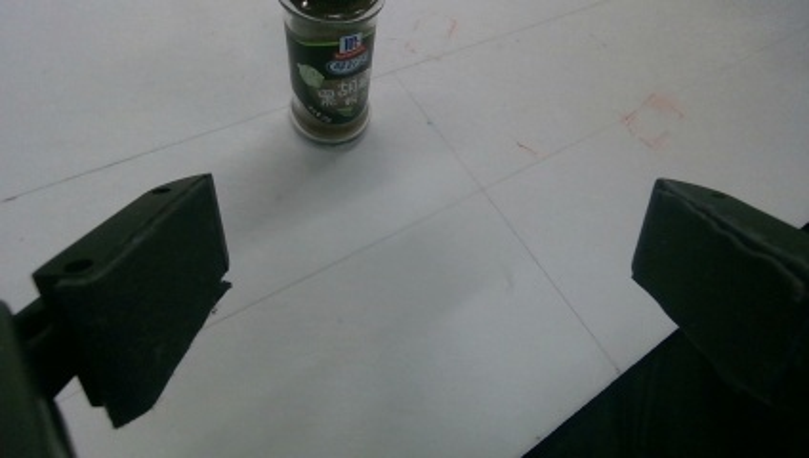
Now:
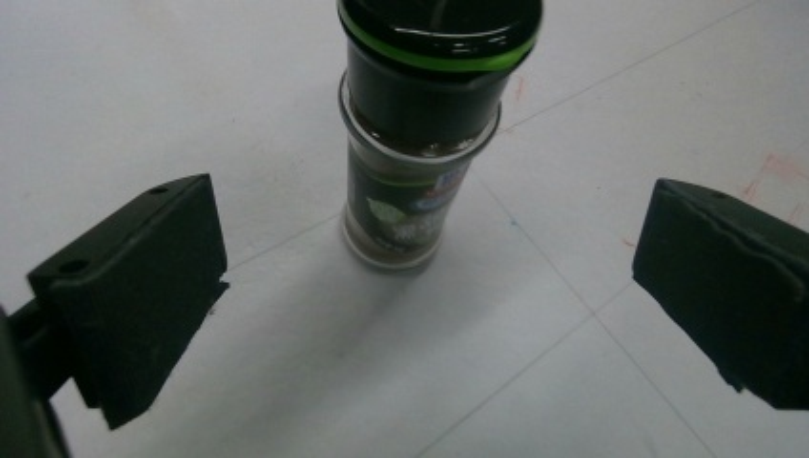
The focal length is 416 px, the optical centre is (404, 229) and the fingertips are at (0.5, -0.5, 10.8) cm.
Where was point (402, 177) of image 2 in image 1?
[316, 39]
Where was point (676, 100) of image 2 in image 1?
[583, 47]
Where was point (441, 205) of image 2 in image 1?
[353, 73]
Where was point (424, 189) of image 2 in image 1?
[332, 50]
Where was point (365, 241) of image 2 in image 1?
[303, 114]
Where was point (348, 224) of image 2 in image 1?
[293, 106]
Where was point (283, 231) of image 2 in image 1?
[244, 113]
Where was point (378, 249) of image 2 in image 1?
[313, 120]
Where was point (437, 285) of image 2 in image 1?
[361, 158]
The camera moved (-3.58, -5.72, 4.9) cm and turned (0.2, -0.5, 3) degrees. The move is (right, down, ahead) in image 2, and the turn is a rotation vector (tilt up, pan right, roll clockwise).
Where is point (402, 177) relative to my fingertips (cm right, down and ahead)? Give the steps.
Match in image 1: (316, 39)
Lens distortion: small
Corrected for the turn = (316, 39) rotated by (-0.2, 0.5, -3) degrees = (310, 46)
Disparity in y = 46 - 177 = -131 px
Pixels from centre = 46 - 229 = -183 px
Depth = (focal length × move down - pixels from centre × move ahead) / disparity = (416 × (-5.72) - (-183) × 4.9) / (-131) = (-2379.52 - (-896.7)) / (-131) = -1482.82 / (-131) = 11.3 cm
Right of the camera = (x - centre x) × depth / focal length = (402 - 404) × 11.3 / 416 = -0.1 cm
Down from the camera = (y - centre y) × depth / focal length = (177 - 229) × 11.3 / 416 = -1.4 cm
Offset = (right, down, depth) - fingertips = (-0.1, -1.4, 11.3) - (0.5, -0.5, 10.8) = (-0.6, -0.9, 0.5) cm
Would closing now pinch that exact spot? maybe
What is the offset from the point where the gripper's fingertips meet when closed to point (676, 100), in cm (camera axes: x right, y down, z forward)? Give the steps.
Match in image 1: (583, 47)
Lens distortion: small
Corrected for the turn = (583, 47) rotated by (-0.2, 0.5, -3) degrees = (577, 39)
Disparity in x = 577 - 676 = -99 px
Pixels from centre = 577 - 404 = 173 px
Depth = (focal length × move right - pixels from centre × move ahead) / disparity = (416 × (-3.58) - 173 × 4.9) / (-99) = (-1489.28 - 847.7) / (-99) = -2336.98 / (-99) = 23.6 cm
Right of the camera ≈ 15.6 cm
Down from the camera ≈ -7.4 cm
Offset = (right, down, depth) - fingertips = (15.6, -7.4, 23.6) - (0.5, -0.5, 10.8) = (15.1, -6.9, 12.8) cm
Would closing now pinch that exact spot? no
